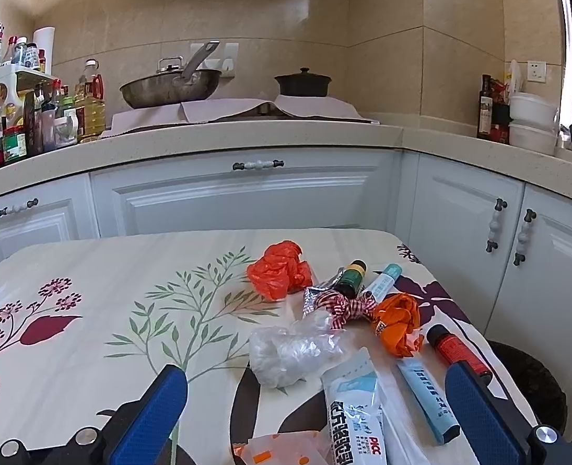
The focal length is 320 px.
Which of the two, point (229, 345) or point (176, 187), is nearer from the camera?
point (229, 345)

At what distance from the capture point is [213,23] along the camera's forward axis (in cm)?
104.3

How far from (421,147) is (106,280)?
751mm

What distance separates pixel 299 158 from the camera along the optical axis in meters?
0.760

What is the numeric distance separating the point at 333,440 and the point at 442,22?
1.165 metres

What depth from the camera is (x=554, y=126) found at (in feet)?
2.415

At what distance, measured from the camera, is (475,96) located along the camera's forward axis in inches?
36.74

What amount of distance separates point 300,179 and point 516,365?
63.6 centimetres

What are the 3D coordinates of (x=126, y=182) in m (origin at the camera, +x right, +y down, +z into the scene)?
(-0.355, -0.122, 0.648)

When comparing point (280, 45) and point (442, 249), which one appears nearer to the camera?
point (442, 249)

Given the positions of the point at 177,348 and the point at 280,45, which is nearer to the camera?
the point at 177,348

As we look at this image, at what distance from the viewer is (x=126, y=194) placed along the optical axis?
659 millimetres

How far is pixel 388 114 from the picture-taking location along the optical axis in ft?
3.447

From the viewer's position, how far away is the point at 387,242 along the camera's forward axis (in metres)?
0.480

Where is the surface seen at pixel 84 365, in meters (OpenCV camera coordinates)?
(-0.181, 0.108, 0.223)

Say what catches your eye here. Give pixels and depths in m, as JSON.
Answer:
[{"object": "floral tablecloth", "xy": [50, 346], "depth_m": 0.242}]

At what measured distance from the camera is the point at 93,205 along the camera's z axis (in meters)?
0.634

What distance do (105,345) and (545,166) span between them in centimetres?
68.4
